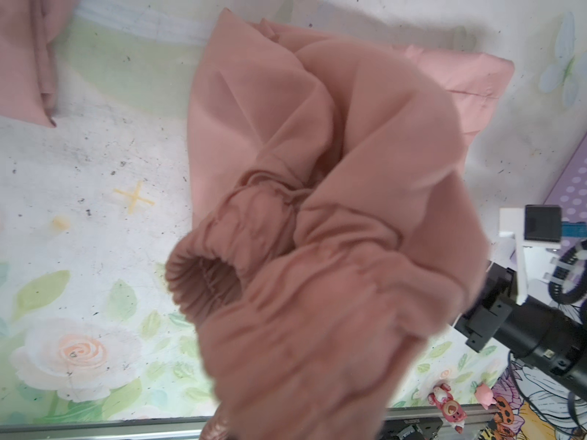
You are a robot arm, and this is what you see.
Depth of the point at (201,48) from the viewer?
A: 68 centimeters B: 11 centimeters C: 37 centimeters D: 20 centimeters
D

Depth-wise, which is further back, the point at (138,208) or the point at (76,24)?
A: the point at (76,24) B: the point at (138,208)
B

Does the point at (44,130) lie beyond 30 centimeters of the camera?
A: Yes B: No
B

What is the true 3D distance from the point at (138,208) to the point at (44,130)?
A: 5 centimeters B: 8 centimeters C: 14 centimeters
B

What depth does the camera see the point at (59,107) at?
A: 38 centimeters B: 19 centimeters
B

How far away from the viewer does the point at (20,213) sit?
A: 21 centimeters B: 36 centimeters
A

